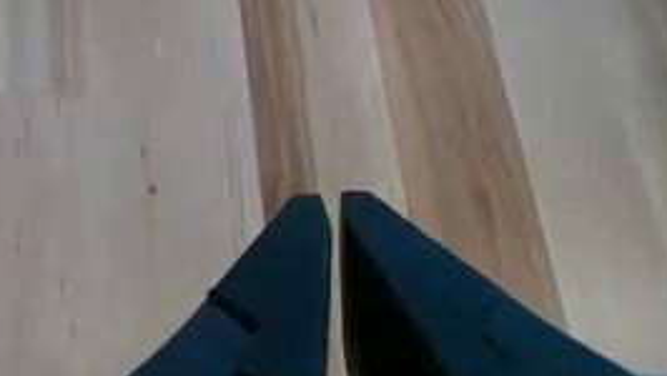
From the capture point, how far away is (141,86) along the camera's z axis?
0.227m

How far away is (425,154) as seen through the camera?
253 millimetres

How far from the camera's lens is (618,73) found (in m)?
0.293

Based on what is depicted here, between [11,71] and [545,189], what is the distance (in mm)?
165

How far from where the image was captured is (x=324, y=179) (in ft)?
0.780

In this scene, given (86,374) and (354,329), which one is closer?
(354,329)

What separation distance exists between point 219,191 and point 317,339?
0.525 ft

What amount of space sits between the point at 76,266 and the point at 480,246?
11.6cm

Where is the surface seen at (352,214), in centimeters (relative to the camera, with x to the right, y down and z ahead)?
(0.2, 0.3, 9.8)

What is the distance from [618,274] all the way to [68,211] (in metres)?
0.165

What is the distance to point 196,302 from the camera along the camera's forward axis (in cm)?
21.2

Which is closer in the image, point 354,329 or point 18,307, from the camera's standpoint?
point 354,329

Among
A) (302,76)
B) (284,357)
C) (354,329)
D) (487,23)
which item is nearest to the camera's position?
(284,357)

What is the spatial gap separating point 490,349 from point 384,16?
21.1 cm

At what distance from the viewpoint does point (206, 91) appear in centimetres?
23.4

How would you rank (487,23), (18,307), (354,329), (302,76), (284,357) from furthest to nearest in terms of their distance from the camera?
1. (487,23)
2. (302,76)
3. (18,307)
4. (354,329)
5. (284,357)

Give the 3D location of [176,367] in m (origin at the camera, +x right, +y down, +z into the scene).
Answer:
(-0.012, 0.013, 0.063)

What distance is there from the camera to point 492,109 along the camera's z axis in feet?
0.879

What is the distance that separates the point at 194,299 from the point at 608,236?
0.437 feet

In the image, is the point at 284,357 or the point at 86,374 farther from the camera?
the point at 86,374

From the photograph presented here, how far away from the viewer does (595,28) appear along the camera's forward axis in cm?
29.7

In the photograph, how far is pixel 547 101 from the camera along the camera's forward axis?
27.7cm

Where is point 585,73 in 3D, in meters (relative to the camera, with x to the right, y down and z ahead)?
(0.086, -0.040, 0.287)
